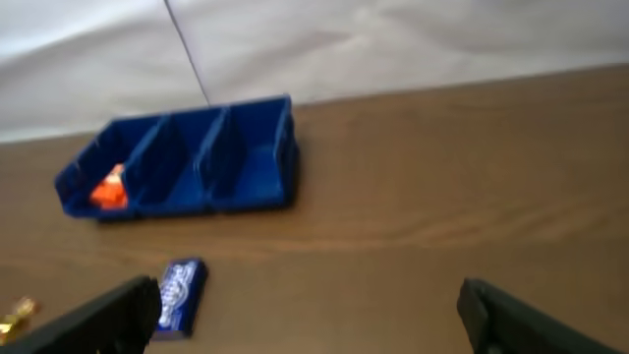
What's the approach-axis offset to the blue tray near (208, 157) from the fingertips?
Around 28.1 centimeters

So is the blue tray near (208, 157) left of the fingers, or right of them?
Left

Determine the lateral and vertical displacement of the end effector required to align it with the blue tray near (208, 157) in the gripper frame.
Left 13.2 centimeters / down 8.8 centimeters

